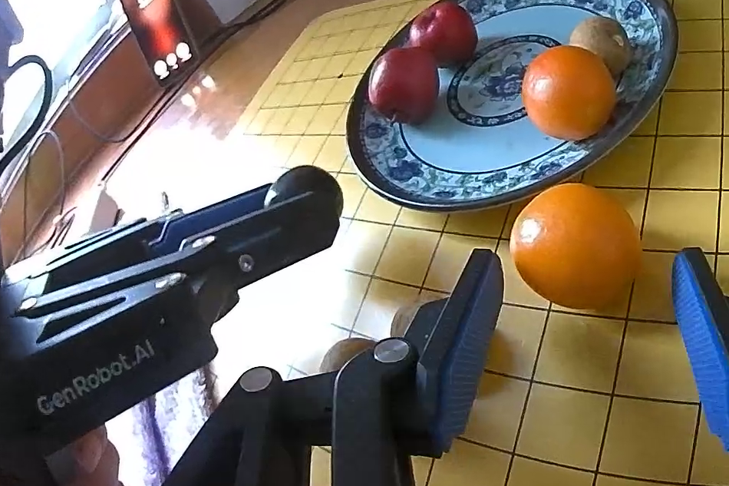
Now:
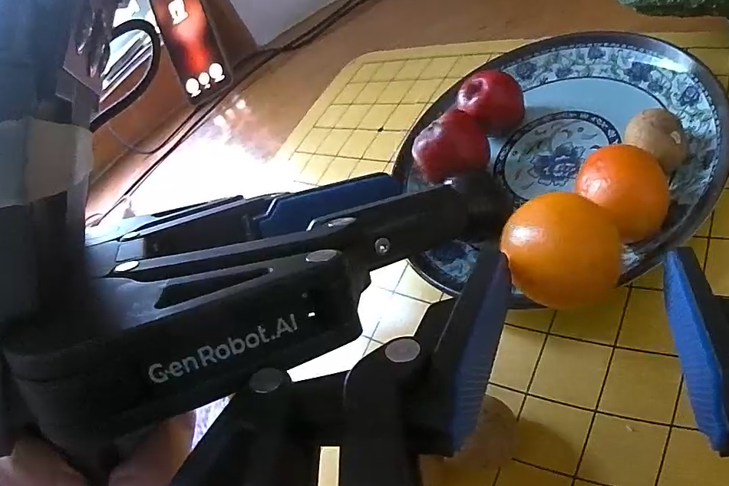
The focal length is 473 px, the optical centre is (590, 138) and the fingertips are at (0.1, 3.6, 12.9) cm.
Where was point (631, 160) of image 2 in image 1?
[575, 58]
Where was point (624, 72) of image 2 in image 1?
out of view
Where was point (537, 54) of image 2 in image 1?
out of view
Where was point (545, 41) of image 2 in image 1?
out of view
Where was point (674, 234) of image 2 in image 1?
[621, 127]
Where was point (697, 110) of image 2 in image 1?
[641, 21]
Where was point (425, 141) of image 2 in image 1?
[379, 78]
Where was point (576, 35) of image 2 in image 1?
out of view
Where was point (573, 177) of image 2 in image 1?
[522, 84]
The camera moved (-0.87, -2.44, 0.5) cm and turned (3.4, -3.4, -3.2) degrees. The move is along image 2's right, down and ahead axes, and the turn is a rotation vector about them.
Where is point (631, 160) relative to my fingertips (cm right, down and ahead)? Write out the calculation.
Match in image 1: (575, 58)
Lens distortion: small
Corrected for the turn = (575, 58) rotated by (-3.4, 3.4, 3.2) degrees = (607, 87)
Parallax in y = 87 - 160 = -73 px
Pixels from centre = 87 - 138 = -51 px
Depth = (focal length · move down - pixels from centre · move ahead) / parallax = (473 · (-2.44) - (-51) · 0.5) / (-73) = (-1154.12 - (-25.5)) / (-73) = -1128.62 / (-73) = 15.5 cm
Right of the camera = (x - centre x) · depth / focal length = (631 - 590) · 15.5 / 473 = 1.3 cm
Down from the camera = (y - centre y) · depth / focal length = (160 - 138) · 15.5 / 473 = 0.7 cm
From the fingertips = (right, down, depth) - fingertips = (1.3, 0.7, 15.5) - (0.1, 3.6, 12.9) = (1.2, -2.9, 2.6) cm
Is that point where the fingertips would close? no
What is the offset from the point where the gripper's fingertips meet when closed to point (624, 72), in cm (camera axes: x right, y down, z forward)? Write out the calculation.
Match in image 1: out of view, so can't triangulate
Depth by eye ≈ 22.6 cm
Right of the camera = (x - centre x) · depth / focal length = (624 - 590) · 22.6 / 473 = 1.6 cm
Down from the camera = (y - centre y) · depth / focal length = (72 - 138) · 22.6 / 473 = -3.2 cm
From the fingertips = (right, down, depth) - fingertips = (1.6, -3.2, 22.6) - (0.1, 3.6, 12.9) = (1.5, -6.8, 9.7) cm
Is that point where the fingertips would close? no
